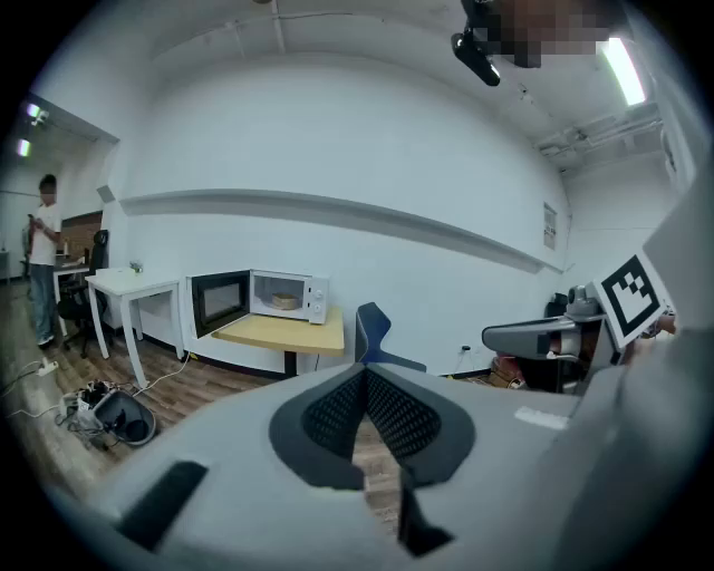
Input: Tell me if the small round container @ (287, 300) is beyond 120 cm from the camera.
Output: no
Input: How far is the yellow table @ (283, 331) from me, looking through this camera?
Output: 74.5 cm
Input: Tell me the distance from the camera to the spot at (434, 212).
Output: 114.6 cm
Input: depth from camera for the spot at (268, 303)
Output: 92.4 cm
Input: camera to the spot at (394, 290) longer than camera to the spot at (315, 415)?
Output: yes
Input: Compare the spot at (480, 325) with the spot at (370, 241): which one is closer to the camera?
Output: the spot at (370, 241)
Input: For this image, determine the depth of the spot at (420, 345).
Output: 144.2 cm
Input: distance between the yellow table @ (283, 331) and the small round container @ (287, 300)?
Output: 21.7 cm
